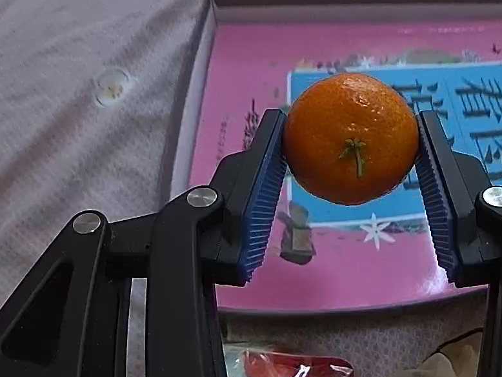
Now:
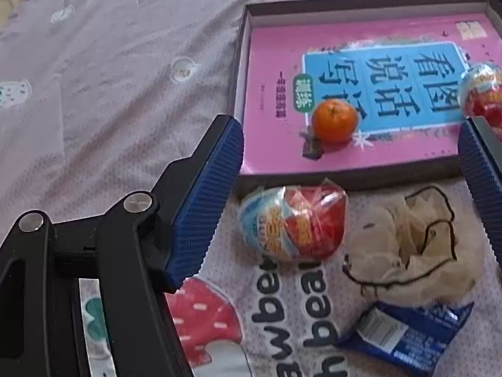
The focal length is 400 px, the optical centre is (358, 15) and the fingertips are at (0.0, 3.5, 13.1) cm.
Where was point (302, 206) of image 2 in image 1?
out of view
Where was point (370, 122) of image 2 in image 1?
[391, 200]
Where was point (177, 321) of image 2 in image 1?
out of view
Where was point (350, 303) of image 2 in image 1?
out of view
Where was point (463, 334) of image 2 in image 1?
out of view
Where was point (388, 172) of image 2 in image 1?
[420, 308]
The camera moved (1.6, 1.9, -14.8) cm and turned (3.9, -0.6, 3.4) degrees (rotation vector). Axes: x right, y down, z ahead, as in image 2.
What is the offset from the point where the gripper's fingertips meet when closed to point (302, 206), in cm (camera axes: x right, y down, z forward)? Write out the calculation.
Same point in image 1: out of view, so can't triangulate
Depth ≈ 23.5 cm
Right of the camera ≈ -3.6 cm
Down from the camera ≈ 12.3 cm
From the fingertips = (right, down, depth) - fingertips = (-3.6, 12.3, 23.5) - (0.0, 3.5, 13.1) = (-3.6, 8.8, 10.4) cm
Between the fingers? no
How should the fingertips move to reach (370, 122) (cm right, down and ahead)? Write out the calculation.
Same point in image 1: (391, 200)
Lens distortion: large, but it has little effect on this depth
Without the rotation = (391, 200) rotated by (-3.9, 0.6, -3.4) degrees = (409, 232)
Shift in y = 232 - 122 = 110 px
Pixels from centre = 232 - 15 = 217 px
Depth = (focal length * move down - pixels from centre * move ahead) / shift = (400 * 1.9 - 217 * (-14.8)) / 110 = (760 - (-3211.6)) / 110 = 3971.6 / 110 = 36.1 cm
Right of the camera ≈ 1.2 cm
Down from the camera ≈ 9.9 cm
From the fingertips = (right, down, depth) - fingertips = (1.2, 9.9, 36.1) - (0.0, 3.5, 13.1) = (1.2, 6.4, 23.0) cm
Between the fingers? no
